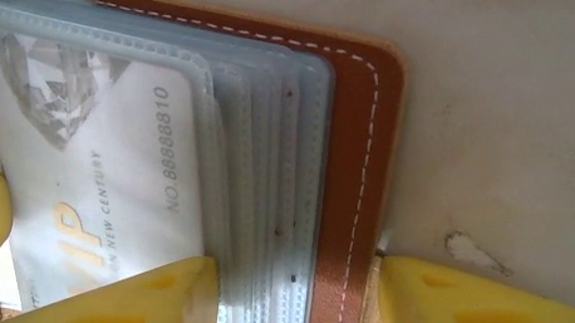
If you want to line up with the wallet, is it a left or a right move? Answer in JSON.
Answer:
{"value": "right"}
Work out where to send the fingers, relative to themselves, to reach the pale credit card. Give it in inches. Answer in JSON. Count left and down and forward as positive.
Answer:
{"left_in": 1.5, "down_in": -1.1, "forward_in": 0.3}
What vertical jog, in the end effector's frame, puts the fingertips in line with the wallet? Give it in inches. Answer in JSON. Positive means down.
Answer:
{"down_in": -1.7}
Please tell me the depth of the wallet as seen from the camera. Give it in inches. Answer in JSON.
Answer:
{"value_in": 2.9}
